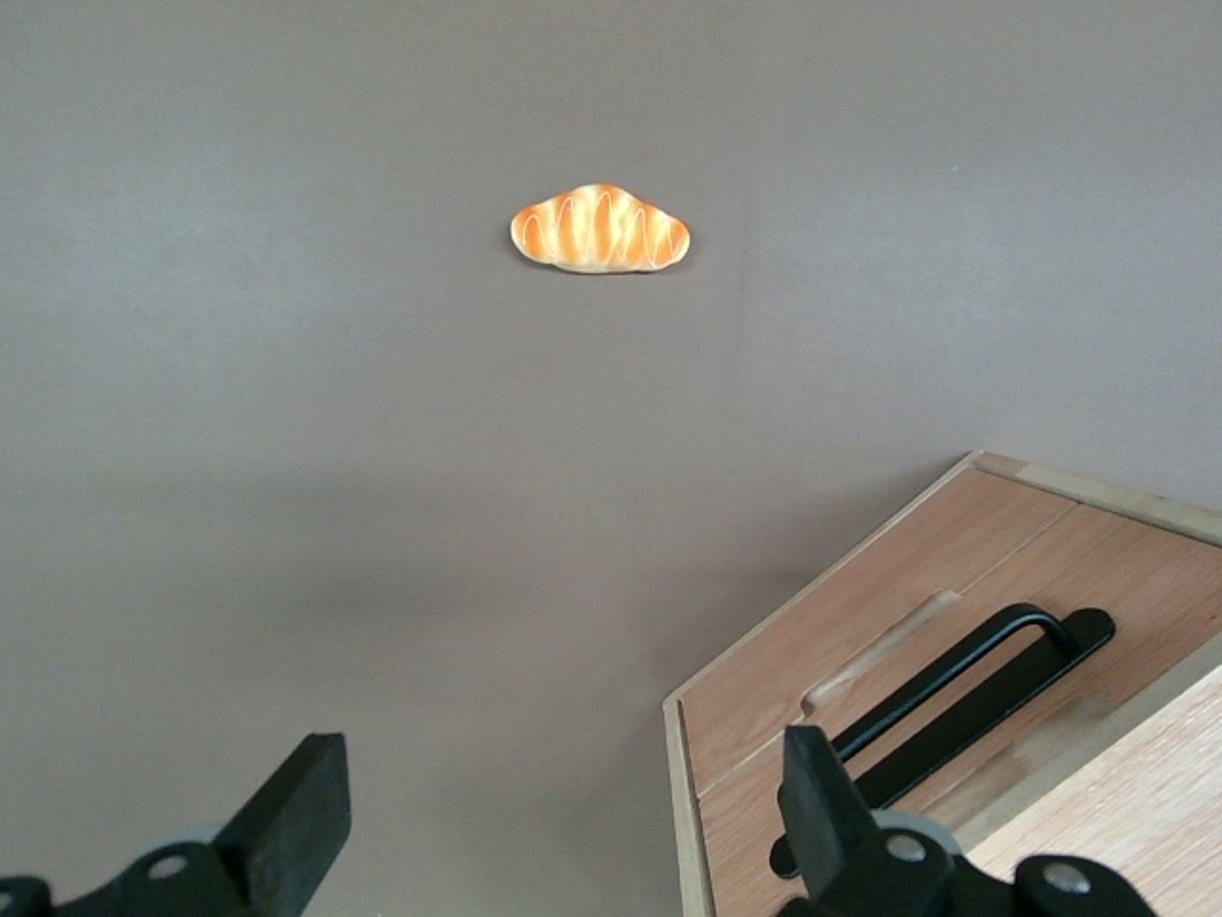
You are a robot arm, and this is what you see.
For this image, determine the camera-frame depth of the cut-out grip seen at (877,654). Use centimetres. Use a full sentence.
Along the camera's viewing axis, the cut-out grip seen at (877,654) is 46.9 cm out.

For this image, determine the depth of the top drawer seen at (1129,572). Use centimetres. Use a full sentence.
Along the camera's viewing axis, the top drawer seen at (1129,572) is 37.0 cm out.

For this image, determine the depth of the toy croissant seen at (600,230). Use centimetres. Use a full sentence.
Along the camera's viewing axis, the toy croissant seen at (600,230) is 54.9 cm out.

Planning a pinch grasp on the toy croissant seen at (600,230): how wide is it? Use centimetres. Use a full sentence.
To fit around the toy croissant seen at (600,230), the fingers should spread 6.5 cm.

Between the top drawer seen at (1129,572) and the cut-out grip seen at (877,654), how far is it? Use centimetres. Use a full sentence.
Going straight from the cut-out grip seen at (877,654) to the top drawer seen at (1129,572) covers 15.1 cm.

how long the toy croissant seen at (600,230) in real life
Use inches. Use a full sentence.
The true length of the toy croissant seen at (600,230), not its pixel size, is 5.3 in.

